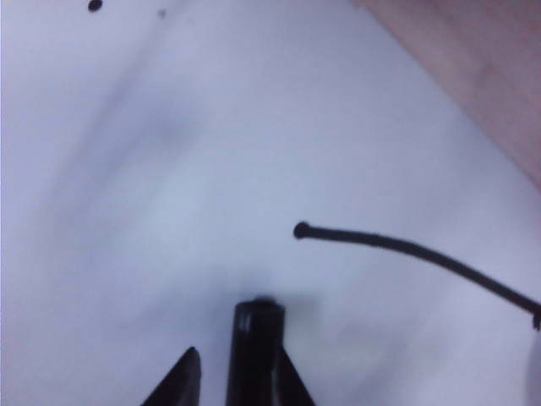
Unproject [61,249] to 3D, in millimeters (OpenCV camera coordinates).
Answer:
(-70, 16, 126)

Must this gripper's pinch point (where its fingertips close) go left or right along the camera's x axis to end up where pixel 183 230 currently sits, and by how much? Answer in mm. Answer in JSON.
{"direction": "left", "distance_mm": 21}

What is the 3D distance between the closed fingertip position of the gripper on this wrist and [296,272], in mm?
34

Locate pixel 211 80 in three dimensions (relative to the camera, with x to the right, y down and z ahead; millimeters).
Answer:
(-21, -39, 124)

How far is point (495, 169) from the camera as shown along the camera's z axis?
0.390ft

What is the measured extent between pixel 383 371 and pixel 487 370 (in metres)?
0.031

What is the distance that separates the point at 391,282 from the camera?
12.0 cm

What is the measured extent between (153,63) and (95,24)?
0.023 m

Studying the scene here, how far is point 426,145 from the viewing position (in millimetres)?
120

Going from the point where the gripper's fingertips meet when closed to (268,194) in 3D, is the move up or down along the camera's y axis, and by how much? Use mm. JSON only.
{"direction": "up", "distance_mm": 39}

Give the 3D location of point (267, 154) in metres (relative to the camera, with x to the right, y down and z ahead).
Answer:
(-0.003, -0.015, 0.123)

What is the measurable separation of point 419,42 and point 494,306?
0.085m

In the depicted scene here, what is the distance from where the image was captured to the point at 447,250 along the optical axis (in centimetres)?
11.9

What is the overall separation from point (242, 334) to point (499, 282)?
79 mm

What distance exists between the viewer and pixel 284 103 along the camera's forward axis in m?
0.123

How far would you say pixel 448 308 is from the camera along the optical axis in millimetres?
119

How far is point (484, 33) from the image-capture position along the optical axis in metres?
0.119

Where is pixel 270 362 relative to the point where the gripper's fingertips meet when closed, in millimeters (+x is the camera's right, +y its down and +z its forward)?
(8, 8, 13)

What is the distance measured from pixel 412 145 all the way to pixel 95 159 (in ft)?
0.333

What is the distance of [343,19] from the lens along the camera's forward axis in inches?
4.81

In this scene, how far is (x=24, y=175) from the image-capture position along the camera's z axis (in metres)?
0.127

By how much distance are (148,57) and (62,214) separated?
0.058 metres
